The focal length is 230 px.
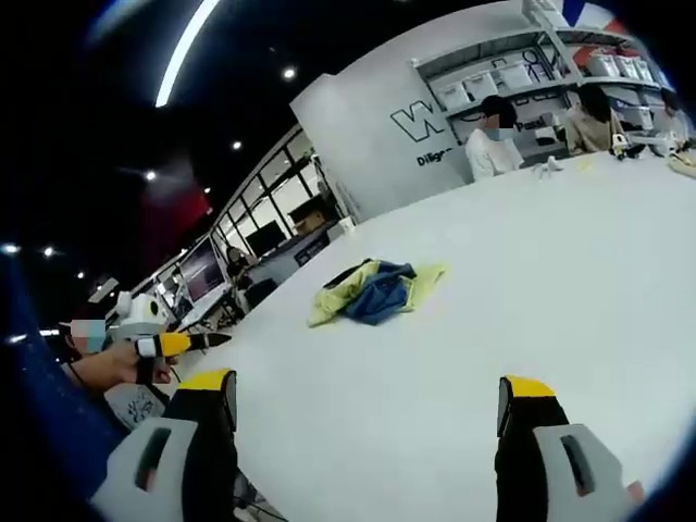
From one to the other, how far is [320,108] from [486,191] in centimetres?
270.9

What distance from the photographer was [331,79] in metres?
2.19

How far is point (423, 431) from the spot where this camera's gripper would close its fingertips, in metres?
0.10

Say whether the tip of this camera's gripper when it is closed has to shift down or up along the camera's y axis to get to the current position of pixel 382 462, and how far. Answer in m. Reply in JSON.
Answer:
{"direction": "down", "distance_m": 0.113}

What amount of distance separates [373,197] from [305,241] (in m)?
1.06

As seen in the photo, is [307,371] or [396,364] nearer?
[396,364]

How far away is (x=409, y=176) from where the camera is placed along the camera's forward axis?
2634 millimetres

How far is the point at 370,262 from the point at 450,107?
2.01 m

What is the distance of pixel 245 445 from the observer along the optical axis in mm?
220

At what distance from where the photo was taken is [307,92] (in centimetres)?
234.9

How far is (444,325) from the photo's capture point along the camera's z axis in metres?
0.28

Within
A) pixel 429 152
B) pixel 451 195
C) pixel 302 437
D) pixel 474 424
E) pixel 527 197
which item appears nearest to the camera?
pixel 474 424

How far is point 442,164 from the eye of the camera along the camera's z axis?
7.892 ft

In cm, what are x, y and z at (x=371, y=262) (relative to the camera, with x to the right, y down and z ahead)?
(1.8, -1.8, 43.8)

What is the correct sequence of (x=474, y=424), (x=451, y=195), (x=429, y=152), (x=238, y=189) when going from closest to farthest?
1. (x=474, y=424)
2. (x=451, y=195)
3. (x=429, y=152)
4. (x=238, y=189)

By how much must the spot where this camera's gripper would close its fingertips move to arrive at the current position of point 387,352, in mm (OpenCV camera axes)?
(23, 52, 163)

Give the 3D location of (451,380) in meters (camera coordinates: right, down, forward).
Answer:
(0.091, 0.109, 0.201)

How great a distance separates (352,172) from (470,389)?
2.94 metres

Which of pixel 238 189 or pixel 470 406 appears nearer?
pixel 470 406

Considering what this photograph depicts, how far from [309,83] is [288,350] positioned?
11.065 ft

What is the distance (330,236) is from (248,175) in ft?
10.19

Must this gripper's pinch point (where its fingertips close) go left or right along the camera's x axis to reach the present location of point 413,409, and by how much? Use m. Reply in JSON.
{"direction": "right", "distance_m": 0.039}

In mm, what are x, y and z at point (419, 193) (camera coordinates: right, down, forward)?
(715, -986, 2689)

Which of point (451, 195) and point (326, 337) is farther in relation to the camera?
point (451, 195)

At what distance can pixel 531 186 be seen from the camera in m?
0.55

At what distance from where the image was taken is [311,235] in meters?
2.59

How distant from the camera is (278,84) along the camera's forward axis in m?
2.23
